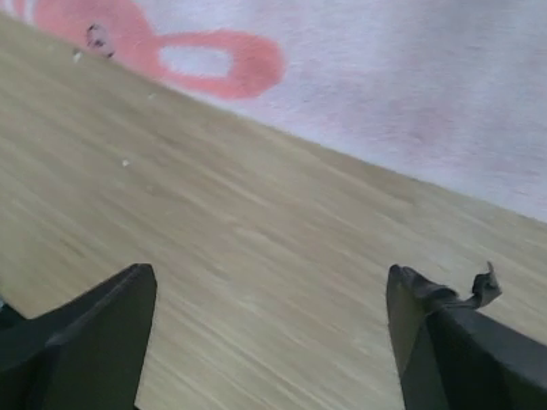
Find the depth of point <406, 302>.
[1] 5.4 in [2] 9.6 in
[1]
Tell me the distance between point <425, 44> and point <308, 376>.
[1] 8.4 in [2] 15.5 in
[1]
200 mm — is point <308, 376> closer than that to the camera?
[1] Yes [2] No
[2]
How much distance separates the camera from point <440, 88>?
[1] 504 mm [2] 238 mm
[2]
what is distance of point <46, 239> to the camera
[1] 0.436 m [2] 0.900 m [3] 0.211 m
[1]
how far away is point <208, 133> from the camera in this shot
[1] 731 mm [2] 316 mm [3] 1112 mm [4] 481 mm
[2]
